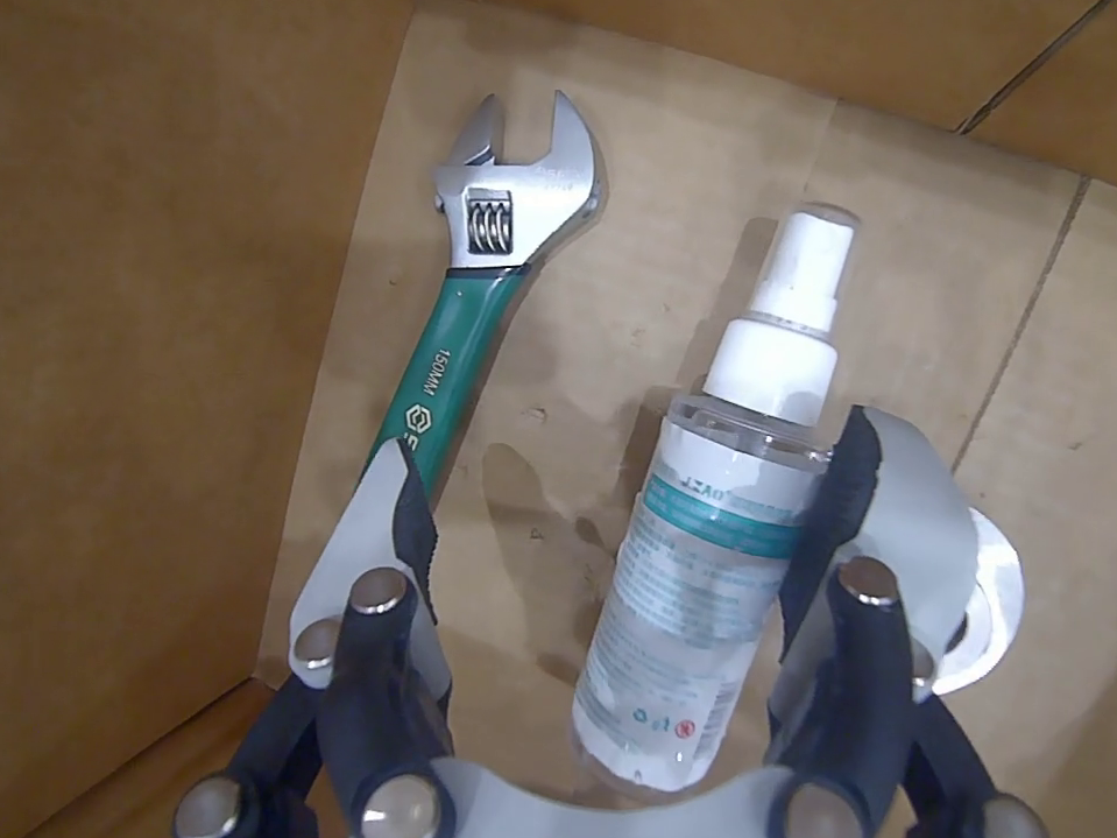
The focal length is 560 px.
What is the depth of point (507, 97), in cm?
14.2
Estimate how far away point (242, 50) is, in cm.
10.2
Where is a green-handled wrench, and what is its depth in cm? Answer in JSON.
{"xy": [460, 316], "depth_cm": 14.0}
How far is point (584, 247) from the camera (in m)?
0.146
